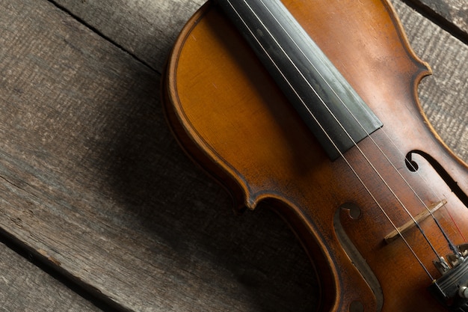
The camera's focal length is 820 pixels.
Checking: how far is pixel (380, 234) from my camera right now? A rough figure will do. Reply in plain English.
48 centimetres, roughly.
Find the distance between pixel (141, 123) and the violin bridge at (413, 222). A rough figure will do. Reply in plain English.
Best guess: 20 centimetres.
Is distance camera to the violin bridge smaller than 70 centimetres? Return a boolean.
true
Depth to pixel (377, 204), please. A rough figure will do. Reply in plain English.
It's roughly 49 centimetres from the lens.
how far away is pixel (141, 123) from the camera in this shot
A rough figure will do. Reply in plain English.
Pixel (141, 123) sits about 56 centimetres away.
